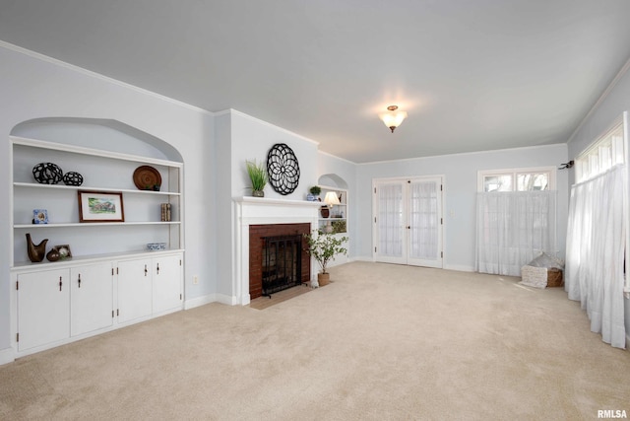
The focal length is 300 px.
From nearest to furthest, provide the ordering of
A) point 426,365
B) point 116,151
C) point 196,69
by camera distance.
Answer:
point 426,365, point 196,69, point 116,151

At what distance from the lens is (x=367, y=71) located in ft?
9.51

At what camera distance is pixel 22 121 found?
263cm

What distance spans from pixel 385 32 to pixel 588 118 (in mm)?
3778

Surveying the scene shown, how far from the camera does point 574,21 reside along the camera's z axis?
2123 millimetres

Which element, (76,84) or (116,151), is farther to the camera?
(116,151)

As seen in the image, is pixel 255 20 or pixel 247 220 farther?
pixel 247 220

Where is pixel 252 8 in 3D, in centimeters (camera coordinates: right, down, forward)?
(-42, -137, 202)

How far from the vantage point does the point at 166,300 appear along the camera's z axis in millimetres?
3686

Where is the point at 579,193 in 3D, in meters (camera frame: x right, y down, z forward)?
(3.78, -0.24, 4.26)

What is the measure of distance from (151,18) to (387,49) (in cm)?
183

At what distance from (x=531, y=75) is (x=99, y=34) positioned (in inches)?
153

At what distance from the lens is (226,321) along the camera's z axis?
3.43m

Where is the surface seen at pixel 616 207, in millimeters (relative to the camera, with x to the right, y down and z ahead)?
(2903, -28, 2861)

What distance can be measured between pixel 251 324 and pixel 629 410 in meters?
3.09

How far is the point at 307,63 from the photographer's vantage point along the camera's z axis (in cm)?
275

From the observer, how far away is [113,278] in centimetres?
319

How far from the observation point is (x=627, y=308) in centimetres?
284

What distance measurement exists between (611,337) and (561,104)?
2.70 meters

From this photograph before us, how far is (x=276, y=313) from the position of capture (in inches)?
148

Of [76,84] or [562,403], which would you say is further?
[76,84]

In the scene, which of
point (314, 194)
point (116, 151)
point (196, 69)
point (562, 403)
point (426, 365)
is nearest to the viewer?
point (562, 403)

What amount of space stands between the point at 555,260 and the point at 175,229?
6378 millimetres
